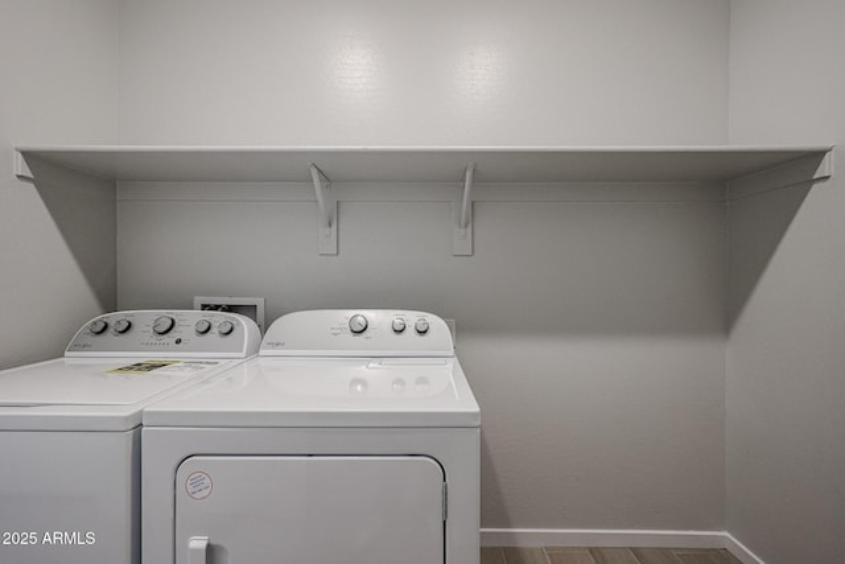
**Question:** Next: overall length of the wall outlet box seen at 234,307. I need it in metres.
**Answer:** Roughly 0.243 metres

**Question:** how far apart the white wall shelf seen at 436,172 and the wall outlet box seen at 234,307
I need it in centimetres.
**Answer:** Roughly 83.9 centimetres

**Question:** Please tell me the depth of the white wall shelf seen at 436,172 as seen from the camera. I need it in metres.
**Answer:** Roughly 1.671 metres

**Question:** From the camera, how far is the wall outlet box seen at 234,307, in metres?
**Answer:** Roughly 1.821 metres

